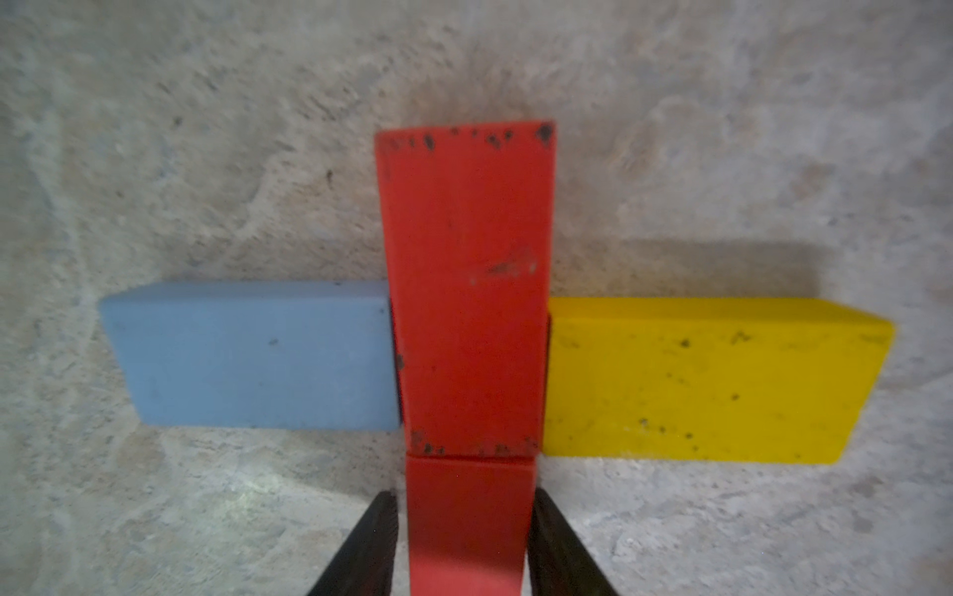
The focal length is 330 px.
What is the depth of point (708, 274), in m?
0.069
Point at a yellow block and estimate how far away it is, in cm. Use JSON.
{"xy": [736, 379], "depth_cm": 6.3}
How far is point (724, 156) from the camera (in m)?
0.061
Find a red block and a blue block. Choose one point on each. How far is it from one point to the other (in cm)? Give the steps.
Red block: pixel (468, 497), depth ≈ 7.4 cm
Blue block: pixel (259, 354), depth ≈ 6.7 cm
Gap across the image ≈ 5.2 cm
Depth gap = 7.4 - 6.7 = 0.7 cm
Distance = sqrt(gap across the image^2 + depth gap^2) = sqrt(5.2^2 + 0.7^2) = 5.2 cm
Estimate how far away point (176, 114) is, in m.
0.065
